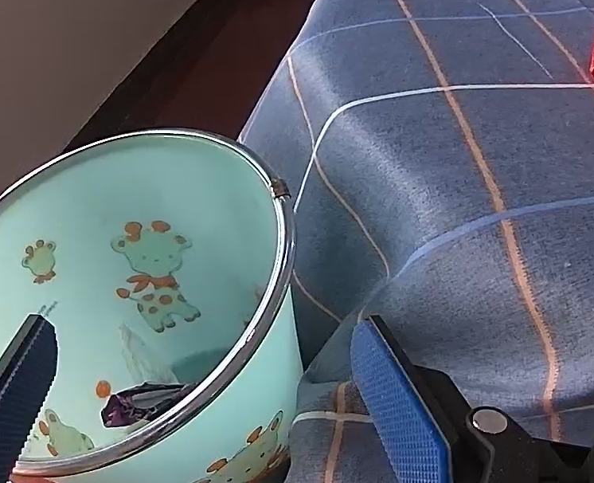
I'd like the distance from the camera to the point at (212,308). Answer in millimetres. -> 399 millimetres.
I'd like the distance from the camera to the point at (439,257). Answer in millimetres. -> 184 millimetres.
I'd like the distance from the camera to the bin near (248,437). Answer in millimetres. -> 221 millimetres.
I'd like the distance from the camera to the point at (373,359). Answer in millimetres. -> 107 millimetres.
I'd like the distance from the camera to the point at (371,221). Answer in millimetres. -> 242 millimetres.
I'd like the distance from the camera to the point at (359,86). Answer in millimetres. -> 255 millimetres.
